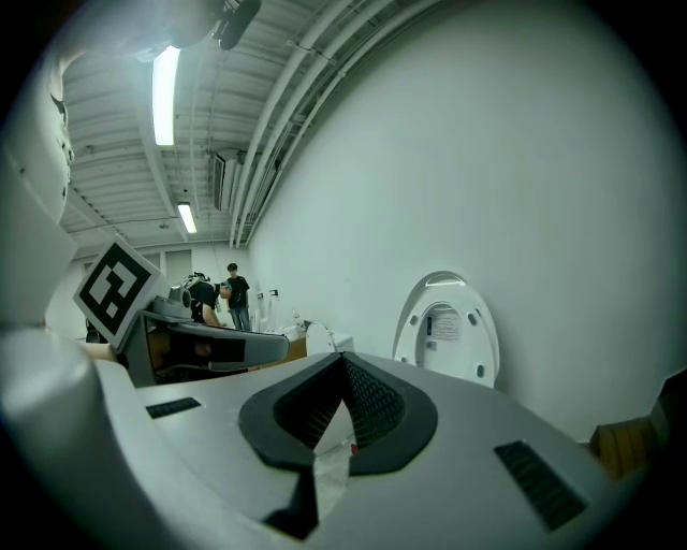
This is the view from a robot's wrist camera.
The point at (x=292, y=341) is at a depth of 1.2 m.
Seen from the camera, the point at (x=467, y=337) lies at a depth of 0.5 m.
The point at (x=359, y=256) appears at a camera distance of 1.1 m.
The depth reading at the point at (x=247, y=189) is 2.1 m.
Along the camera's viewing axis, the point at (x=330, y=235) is 1.3 m out.
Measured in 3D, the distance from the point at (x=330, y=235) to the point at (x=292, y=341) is 0.9 m.
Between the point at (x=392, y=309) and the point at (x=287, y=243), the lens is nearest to the point at (x=392, y=309).
